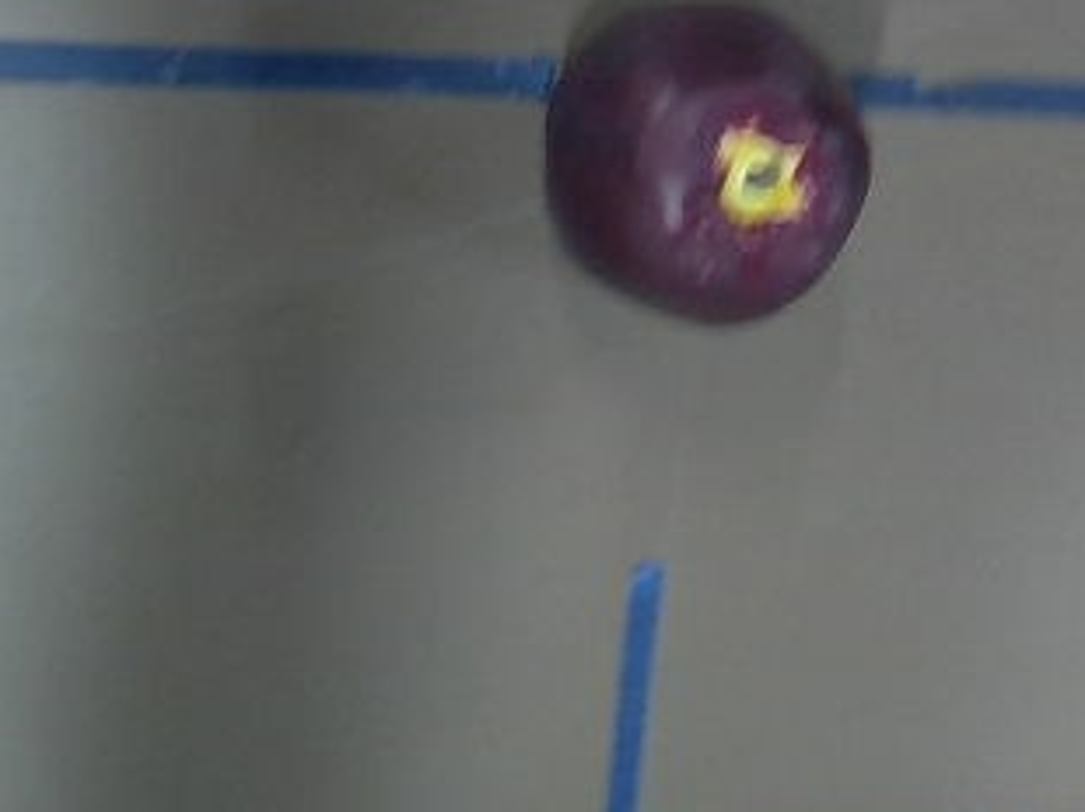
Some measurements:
Prompt: is the maroon apple thinner than 6 centimeters across
Return a boolean.
Response: false

Prompt: How far away from the viewer does the maroon apple sit in centimeters?
Response: 35.1 centimeters

